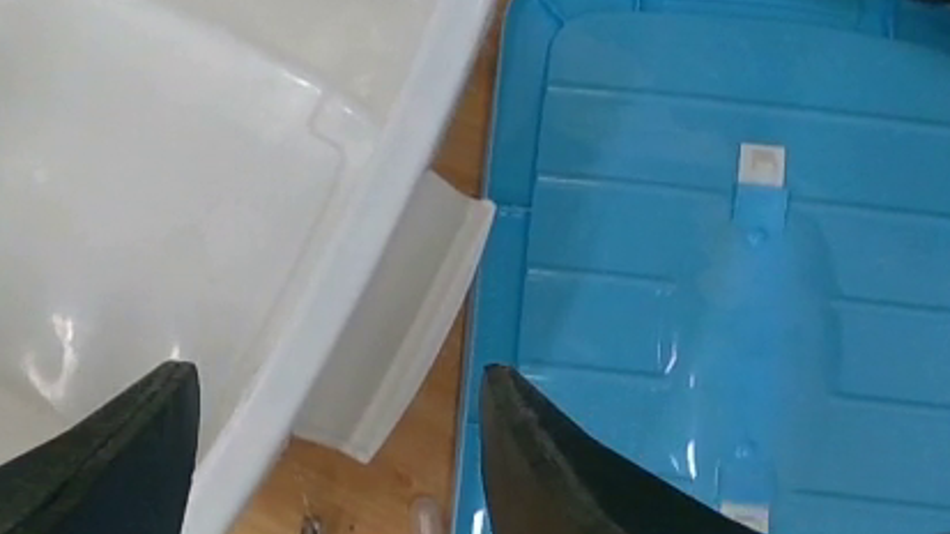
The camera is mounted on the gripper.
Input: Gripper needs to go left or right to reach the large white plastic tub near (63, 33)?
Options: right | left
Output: left
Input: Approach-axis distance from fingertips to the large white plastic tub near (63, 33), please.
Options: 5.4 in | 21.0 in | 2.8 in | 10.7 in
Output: 10.7 in
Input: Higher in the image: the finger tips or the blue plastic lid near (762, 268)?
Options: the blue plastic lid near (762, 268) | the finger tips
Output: the blue plastic lid near (762, 268)
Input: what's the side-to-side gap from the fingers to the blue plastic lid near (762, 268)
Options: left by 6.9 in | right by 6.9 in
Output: right by 6.9 in
